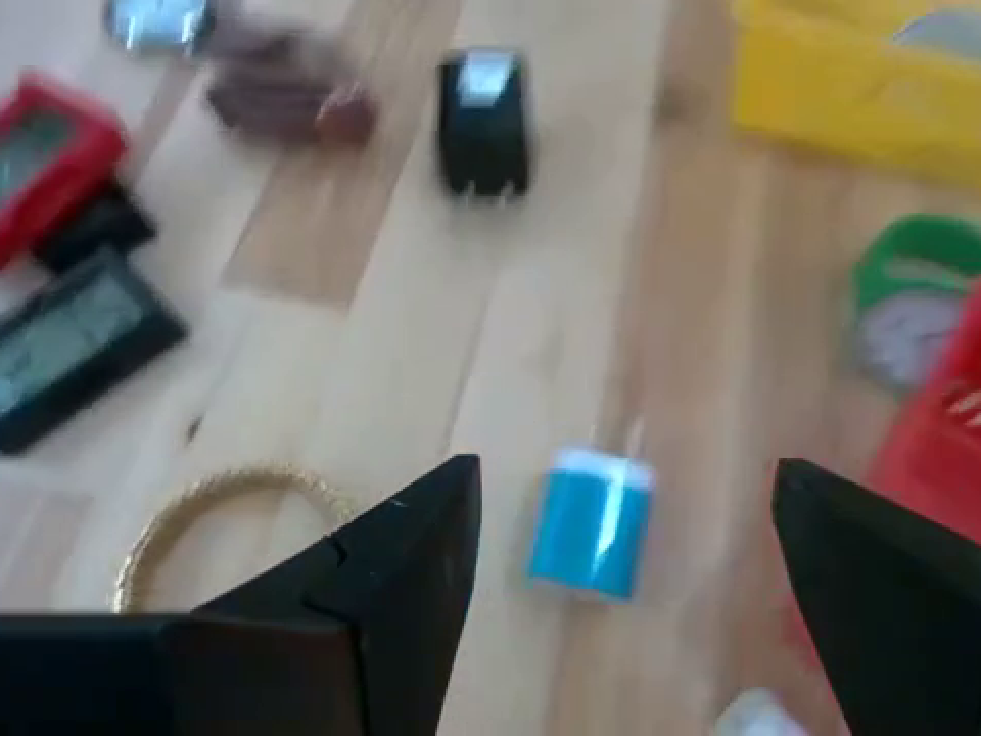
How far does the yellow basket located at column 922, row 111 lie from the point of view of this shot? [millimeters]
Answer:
roughly 226 millimeters
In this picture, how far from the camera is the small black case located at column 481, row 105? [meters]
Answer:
roughly 0.217 meters
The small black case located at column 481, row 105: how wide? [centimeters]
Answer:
roughly 3.0 centimeters
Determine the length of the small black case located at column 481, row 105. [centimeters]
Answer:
roughly 4.9 centimeters
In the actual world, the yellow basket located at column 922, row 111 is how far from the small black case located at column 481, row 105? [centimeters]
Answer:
roughly 15.1 centimeters
